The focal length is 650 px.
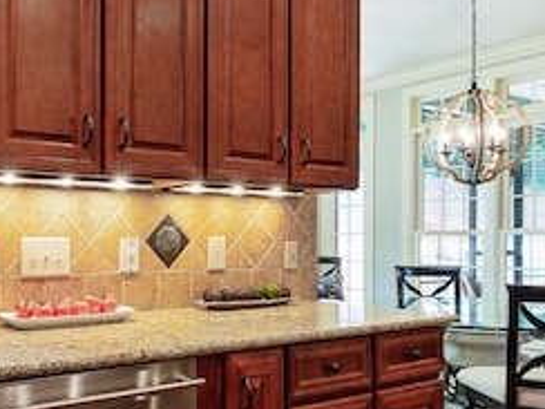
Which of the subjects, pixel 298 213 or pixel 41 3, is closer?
pixel 41 3

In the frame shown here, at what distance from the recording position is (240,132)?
2378 millimetres

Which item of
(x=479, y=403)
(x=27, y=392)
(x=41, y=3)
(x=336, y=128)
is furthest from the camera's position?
(x=479, y=403)

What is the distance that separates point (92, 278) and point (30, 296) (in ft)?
0.84

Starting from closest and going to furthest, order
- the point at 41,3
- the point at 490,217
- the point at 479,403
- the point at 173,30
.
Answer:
the point at 41,3 → the point at 173,30 → the point at 479,403 → the point at 490,217

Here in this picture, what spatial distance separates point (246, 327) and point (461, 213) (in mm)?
4759

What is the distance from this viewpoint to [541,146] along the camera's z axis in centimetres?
610

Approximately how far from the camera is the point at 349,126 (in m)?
2.80

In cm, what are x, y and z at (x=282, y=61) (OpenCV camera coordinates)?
(1, -53, 253)

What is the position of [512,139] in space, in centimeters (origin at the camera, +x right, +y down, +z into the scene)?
(184, -50, 602)

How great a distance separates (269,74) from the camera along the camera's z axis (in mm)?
2480

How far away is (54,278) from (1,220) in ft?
0.93

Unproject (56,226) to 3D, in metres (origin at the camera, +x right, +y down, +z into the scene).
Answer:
(-0.76, 0.08, 2.18)

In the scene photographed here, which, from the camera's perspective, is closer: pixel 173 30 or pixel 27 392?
pixel 27 392

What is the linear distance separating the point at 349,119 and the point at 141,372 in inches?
61.3

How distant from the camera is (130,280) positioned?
238 centimetres

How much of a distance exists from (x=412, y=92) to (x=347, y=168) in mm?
4234

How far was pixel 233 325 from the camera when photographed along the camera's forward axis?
83.3 inches

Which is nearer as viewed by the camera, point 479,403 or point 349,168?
point 349,168

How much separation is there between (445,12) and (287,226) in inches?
115

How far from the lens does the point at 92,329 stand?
6.36 ft

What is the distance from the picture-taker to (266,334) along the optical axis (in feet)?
6.37

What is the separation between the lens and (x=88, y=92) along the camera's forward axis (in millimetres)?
1939
